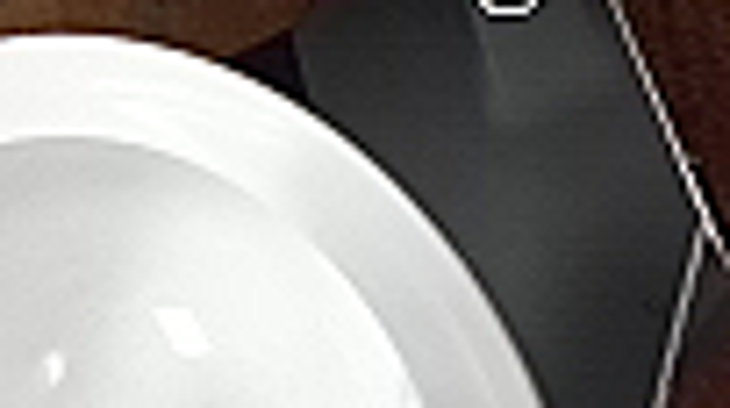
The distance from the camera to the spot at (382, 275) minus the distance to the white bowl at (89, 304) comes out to -3.4 centimetres.
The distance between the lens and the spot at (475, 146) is 45.3 centimetres.
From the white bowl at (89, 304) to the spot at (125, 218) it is 2.8 centimetres.
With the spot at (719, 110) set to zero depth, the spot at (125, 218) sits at -43.3 centimetres.
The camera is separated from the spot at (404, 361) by 14.8 centimetres.
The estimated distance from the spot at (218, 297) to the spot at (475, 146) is 30.1 centimetres.
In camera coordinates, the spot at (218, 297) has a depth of 18.5 centimetres.
